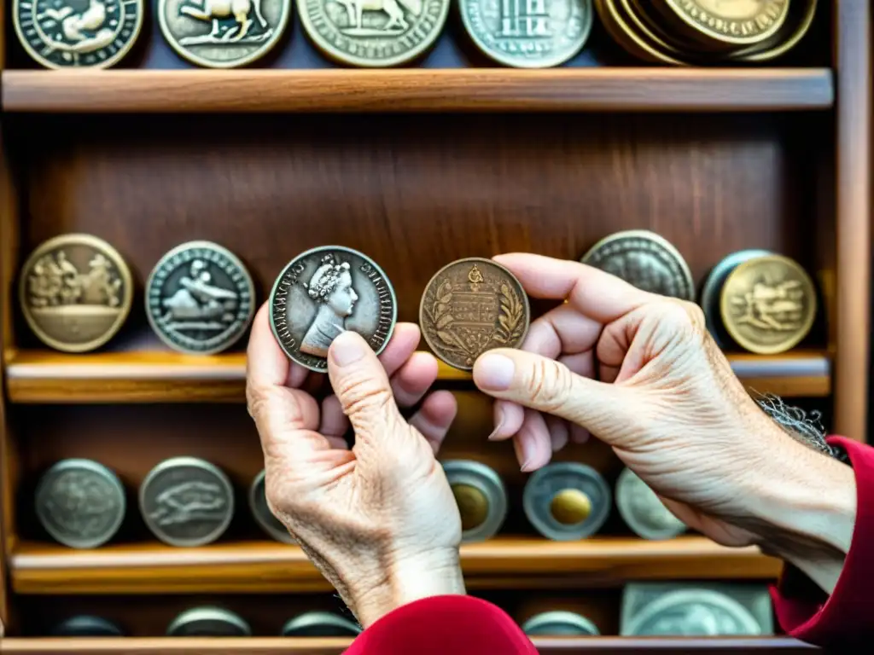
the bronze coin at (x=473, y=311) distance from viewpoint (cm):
35.4
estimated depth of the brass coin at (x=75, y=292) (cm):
39.4
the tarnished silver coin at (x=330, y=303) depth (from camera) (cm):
34.5
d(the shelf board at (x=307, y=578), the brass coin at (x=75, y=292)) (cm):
14.2
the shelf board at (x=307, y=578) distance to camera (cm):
39.7
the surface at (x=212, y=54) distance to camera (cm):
38.0
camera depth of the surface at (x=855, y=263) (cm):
38.2
